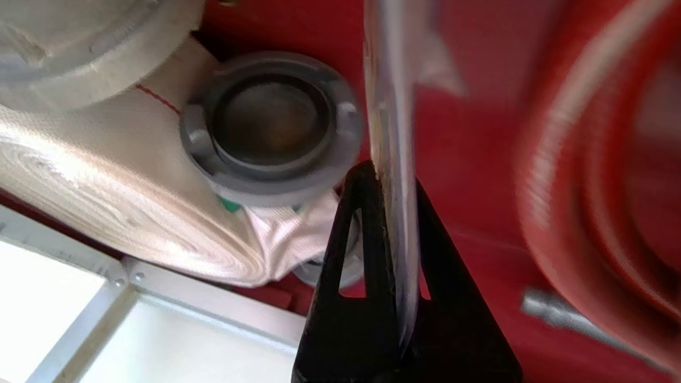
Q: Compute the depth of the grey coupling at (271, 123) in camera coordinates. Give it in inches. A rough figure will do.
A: 10 in
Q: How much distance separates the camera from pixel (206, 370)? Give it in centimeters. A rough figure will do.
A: 40 cm
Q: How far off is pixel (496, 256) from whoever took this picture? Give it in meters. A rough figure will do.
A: 0.45 m
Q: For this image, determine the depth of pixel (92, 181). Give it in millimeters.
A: 257 mm
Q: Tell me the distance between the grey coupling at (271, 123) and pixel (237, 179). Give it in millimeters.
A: 47 mm
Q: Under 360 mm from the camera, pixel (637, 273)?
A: yes
